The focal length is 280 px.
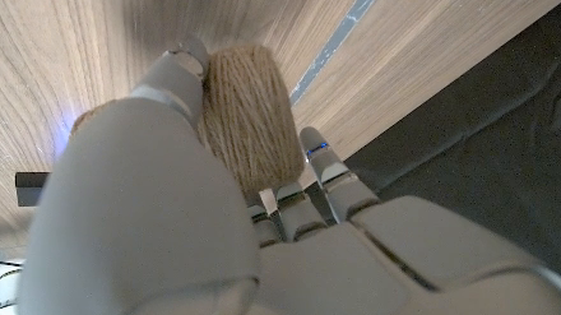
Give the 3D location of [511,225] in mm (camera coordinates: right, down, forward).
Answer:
(295, 84, 430)

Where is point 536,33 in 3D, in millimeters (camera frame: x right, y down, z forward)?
(298, -133, 414)

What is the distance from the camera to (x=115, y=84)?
24.8 cm

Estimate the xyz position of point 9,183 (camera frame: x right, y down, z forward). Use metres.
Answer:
(-0.358, 0.030, 0.316)

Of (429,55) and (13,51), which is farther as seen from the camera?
(429,55)

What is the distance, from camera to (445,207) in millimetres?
500

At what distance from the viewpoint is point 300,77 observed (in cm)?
34.3

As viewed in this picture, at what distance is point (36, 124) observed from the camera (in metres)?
0.251

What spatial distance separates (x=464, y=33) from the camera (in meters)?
0.384

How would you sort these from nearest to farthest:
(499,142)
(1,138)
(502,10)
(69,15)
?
(69,15) < (1,138) < (502,10) < (499,142)

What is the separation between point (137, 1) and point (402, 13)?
24.9cm

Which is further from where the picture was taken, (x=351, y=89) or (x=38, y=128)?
(x=351, y=89)

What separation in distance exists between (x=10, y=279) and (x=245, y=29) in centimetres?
44.2

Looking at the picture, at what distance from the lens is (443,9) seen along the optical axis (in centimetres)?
33.2

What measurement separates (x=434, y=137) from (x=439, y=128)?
14 mm

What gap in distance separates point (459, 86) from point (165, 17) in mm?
437

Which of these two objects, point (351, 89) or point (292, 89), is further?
point (351, 89)

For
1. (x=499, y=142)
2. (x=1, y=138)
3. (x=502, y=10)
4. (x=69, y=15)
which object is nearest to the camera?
(x=69, y=15)

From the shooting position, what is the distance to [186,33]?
233 mm

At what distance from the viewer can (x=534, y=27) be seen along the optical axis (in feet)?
1.364

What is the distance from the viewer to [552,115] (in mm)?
394

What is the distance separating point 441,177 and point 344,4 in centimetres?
33.7

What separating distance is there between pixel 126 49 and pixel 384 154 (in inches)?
19.44
